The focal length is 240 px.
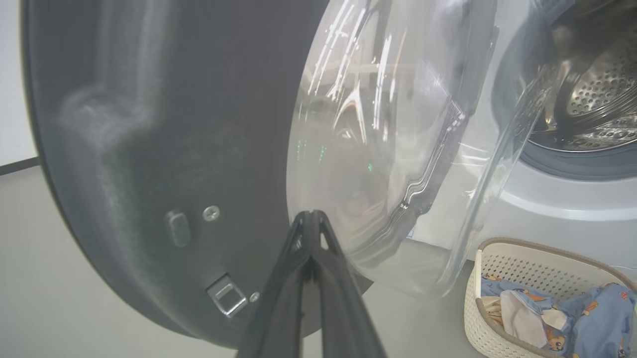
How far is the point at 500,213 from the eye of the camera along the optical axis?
51.9cm

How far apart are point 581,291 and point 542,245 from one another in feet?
0.433

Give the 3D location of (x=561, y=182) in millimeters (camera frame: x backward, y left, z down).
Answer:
(-447, -457, -15)

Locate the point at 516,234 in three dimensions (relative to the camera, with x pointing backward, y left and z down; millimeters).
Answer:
(-531, -435, 99)

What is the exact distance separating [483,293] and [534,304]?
0.103 m

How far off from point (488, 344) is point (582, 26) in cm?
54.9

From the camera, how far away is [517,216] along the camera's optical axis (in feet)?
1.660

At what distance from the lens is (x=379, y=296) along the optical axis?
0.613 metres

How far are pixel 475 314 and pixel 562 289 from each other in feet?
0.852

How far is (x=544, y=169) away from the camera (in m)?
0.448

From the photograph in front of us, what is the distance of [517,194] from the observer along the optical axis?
1.623ft

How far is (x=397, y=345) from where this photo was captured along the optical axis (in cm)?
52.4

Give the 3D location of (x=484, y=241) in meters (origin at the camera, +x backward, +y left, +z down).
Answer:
(-0.537, -0.366, 0.116)

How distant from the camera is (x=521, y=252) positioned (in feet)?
1.768

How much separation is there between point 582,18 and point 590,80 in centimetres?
10.3

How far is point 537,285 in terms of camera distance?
0.556 m

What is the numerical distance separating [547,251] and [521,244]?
50 mm

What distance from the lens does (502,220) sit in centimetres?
52.7
